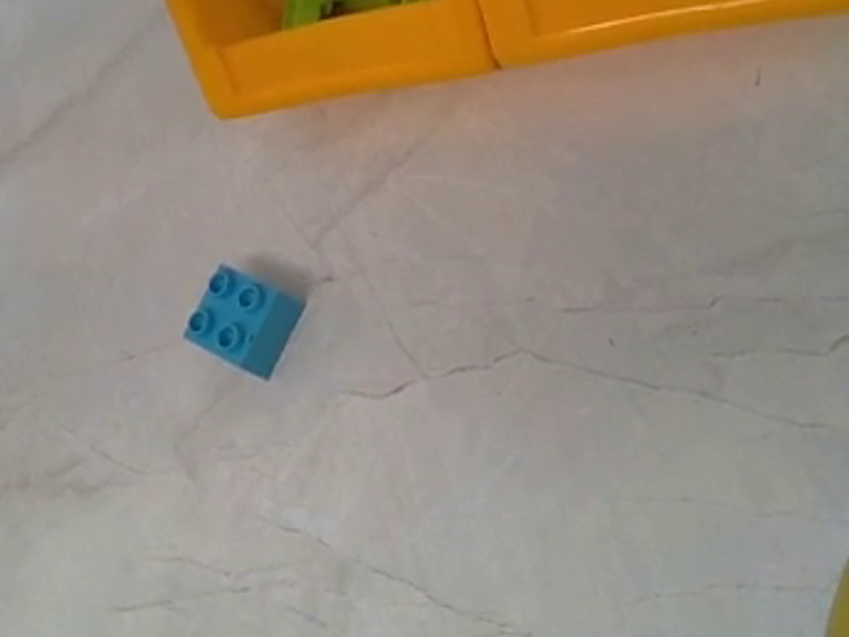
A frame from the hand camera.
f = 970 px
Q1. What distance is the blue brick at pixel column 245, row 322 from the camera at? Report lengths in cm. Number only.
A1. 35.3

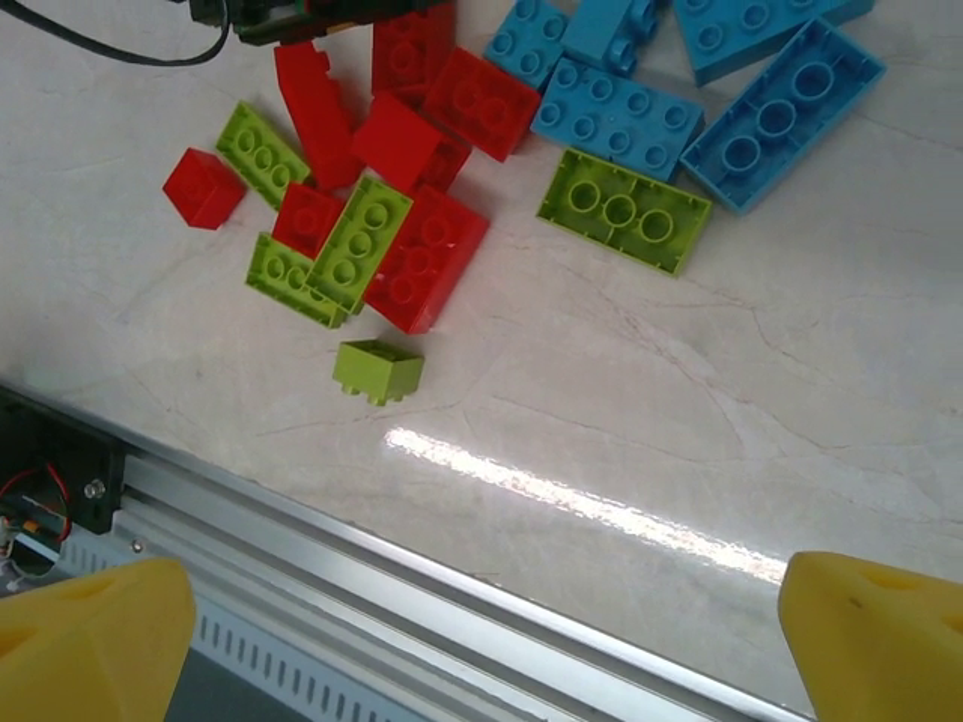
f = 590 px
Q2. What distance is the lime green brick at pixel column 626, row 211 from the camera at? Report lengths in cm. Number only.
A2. 24.2

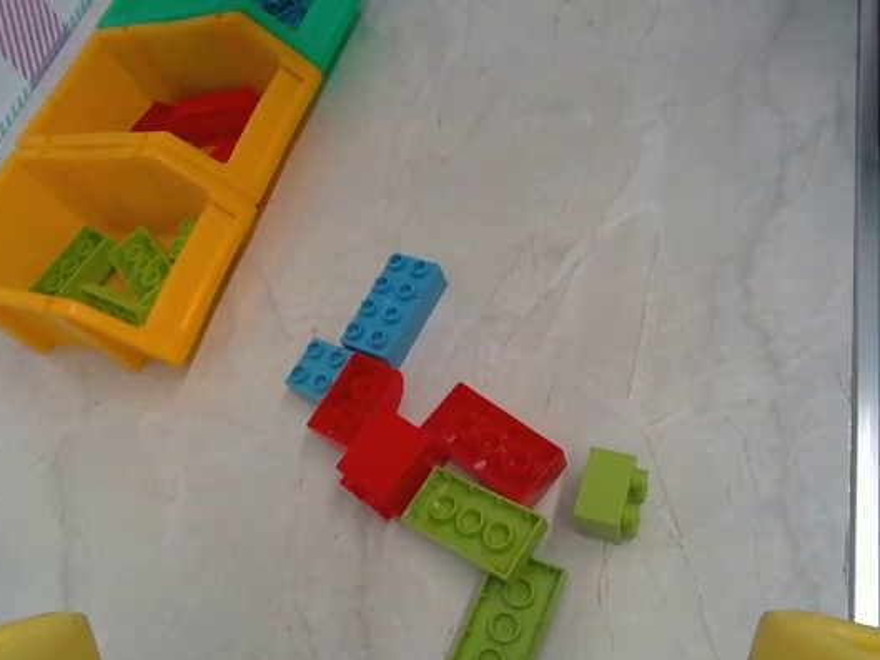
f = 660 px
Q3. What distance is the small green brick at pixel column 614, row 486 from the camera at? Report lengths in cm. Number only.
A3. 26.9

